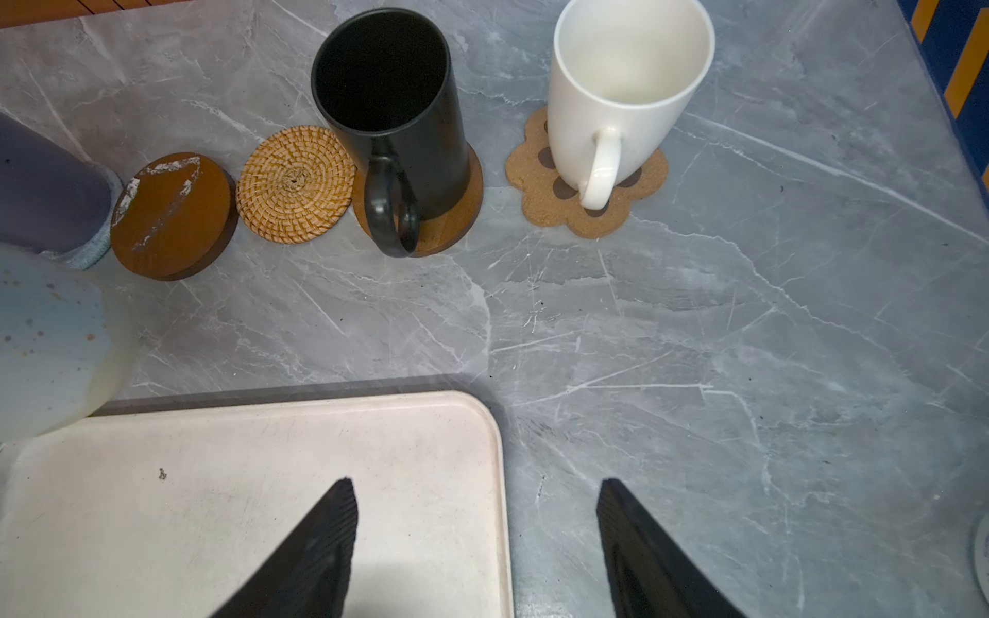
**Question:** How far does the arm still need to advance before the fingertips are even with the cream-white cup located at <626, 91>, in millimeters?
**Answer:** around 208 mm

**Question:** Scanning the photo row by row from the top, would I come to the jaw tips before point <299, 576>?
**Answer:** yes

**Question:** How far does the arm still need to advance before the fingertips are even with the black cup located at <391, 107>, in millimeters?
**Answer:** around 220 mm

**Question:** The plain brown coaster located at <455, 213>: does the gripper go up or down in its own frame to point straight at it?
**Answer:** up

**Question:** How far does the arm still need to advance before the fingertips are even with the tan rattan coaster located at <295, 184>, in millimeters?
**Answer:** around 249 mm

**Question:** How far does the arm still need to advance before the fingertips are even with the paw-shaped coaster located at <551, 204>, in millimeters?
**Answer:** around 217 mm

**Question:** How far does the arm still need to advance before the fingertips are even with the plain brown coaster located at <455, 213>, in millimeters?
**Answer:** around 215 mm

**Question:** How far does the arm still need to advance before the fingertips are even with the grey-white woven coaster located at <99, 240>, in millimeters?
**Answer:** around 229 mm

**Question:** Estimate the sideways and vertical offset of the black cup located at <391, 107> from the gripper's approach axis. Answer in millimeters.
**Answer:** 69 mm to the left, then 93 mm up

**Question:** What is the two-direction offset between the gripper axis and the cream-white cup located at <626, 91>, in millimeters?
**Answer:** 94 mm to the right, then 102 mm up

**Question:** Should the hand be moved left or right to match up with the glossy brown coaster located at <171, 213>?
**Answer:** left

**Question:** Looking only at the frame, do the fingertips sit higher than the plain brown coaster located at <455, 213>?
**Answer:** no

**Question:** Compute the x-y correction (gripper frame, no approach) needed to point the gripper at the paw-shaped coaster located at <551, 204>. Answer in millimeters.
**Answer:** 51 mm to the right, then 30 mm up

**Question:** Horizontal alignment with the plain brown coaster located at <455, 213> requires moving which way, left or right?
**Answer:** left

